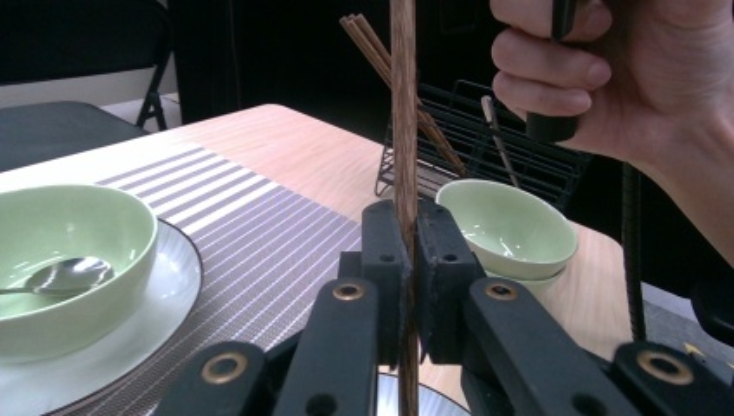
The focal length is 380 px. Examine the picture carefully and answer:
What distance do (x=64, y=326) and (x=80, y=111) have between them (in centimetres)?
105.6

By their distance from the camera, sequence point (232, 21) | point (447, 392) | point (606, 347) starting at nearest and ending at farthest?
1. point (447, 392)
2. point (606, 347)
3. point (232, 21)

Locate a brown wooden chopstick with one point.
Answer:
(402, 104)

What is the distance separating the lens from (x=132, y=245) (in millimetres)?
274

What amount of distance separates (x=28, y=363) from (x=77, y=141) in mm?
842

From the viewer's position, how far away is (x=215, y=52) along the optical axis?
139.6 centimetres

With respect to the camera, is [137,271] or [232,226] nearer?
[137,271]

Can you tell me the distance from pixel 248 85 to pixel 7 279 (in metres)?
1.41

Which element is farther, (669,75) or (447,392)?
(447,392)

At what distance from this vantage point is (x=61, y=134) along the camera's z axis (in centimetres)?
88.1

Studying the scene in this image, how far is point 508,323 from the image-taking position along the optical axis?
62 mm

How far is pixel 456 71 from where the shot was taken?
1031 millimetres

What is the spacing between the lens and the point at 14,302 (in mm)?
224

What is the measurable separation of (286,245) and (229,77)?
1.32 m

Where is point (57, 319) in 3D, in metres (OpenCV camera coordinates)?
(-0.157, 0.057, 0.189)

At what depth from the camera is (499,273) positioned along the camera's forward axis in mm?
284

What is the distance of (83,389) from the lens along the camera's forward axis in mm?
214

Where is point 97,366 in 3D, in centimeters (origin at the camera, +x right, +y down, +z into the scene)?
(-16.5, 9.7, 22.8)
